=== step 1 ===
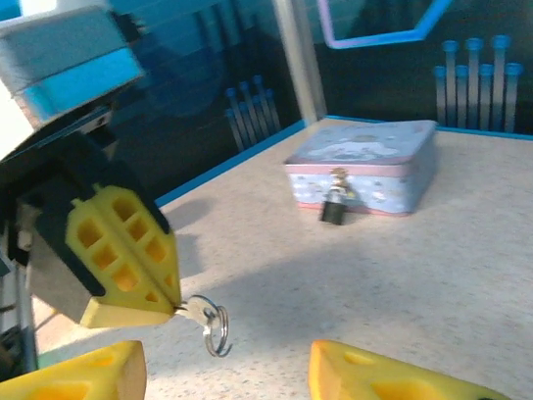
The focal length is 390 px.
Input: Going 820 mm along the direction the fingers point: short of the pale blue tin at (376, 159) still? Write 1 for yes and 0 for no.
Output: 0
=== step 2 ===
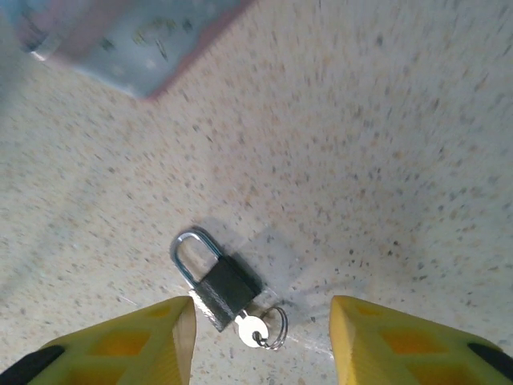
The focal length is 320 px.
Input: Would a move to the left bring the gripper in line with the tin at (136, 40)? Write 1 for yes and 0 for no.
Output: 1
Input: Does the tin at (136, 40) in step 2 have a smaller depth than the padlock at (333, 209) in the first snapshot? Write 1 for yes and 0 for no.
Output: 1
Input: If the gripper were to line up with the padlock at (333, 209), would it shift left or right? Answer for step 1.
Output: right
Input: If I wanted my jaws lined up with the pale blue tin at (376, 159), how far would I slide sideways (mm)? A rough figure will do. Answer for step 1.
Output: 189 mm right
